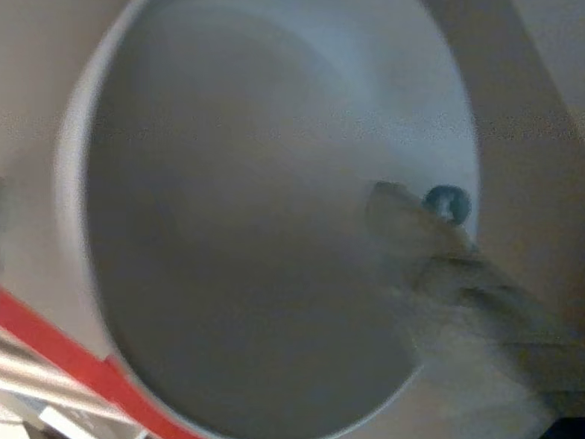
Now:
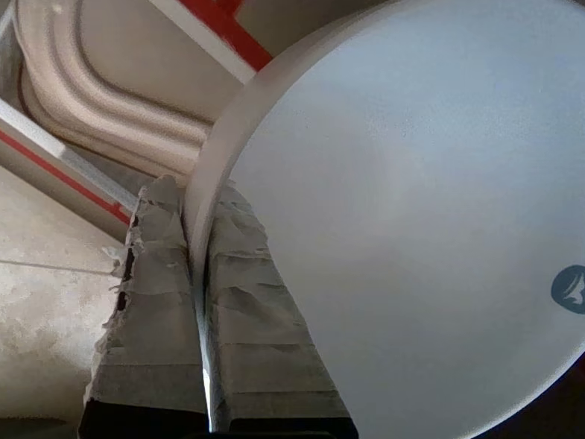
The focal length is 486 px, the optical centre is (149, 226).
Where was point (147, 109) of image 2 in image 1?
[45, 369]
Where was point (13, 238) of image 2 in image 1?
out of view
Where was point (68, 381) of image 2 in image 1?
out of view
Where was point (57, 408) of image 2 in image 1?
out of view
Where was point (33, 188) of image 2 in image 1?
out of view
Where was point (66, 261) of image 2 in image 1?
out of view
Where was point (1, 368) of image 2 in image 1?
out of view
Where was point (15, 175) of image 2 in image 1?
out of view
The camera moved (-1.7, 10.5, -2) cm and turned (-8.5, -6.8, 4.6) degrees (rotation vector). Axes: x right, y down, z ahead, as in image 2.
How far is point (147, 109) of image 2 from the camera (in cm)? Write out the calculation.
Match in image 1: (45, 369)
Lens distortion: small
With the camera's turn undone = (45, 369) rotated by (8.5, 6.8, -4.6) degrees = (115, 297)
Parallax in y = 297 − 109 = 188 px
Pixels from centre = 297 − 226 = 71 px
Depth = (focal length × move down − pixels from centre × move ahead) ÷ parallax = (486 × 10.5 − 71 × (-2)) ÷ 188 = (5103 − (-142)) ÷ 188 = 5245 ÷ 188 = 27.9 cm
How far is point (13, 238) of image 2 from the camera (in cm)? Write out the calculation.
Match in image 1: out of view, so can't triangulate
Estimated depth ≈ 66.2 cm
